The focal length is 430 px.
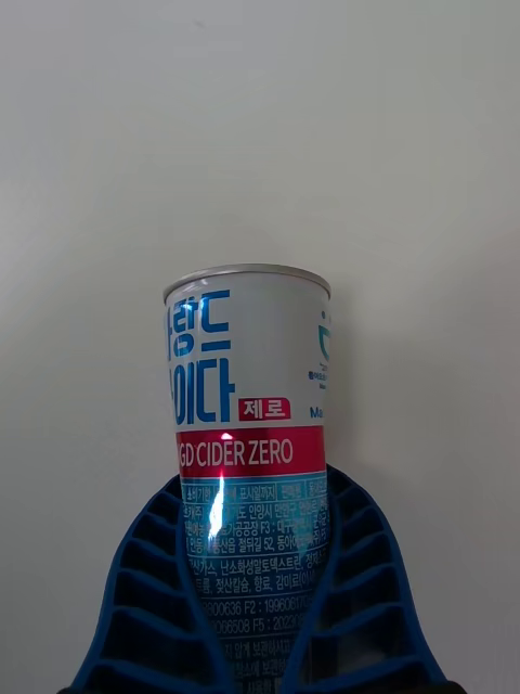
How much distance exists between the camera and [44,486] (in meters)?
0.161

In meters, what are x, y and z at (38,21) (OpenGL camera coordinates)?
(-0.106, 0.160, -0.206)

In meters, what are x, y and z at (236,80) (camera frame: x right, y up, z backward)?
(-0.008, 0.115, -0.179)

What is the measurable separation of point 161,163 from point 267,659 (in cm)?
17.6

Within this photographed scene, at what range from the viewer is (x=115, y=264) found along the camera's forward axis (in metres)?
0.173

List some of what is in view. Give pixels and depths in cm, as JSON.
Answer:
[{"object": "can", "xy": [249, 455], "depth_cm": 10.6}]

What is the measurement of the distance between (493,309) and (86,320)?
151mm

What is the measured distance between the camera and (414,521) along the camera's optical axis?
136 millimetres

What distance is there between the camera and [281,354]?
0.108 meters

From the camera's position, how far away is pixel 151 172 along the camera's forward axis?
17.8 centimetres

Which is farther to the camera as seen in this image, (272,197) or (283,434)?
(272,197)

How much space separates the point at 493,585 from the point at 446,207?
0.126 metres

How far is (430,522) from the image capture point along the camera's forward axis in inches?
5.34

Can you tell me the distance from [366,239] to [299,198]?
3.1cm

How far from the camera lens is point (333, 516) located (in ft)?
0.383

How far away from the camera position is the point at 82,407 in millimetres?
164

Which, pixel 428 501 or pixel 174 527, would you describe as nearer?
pixel 174 527

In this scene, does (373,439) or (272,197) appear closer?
(373,439)
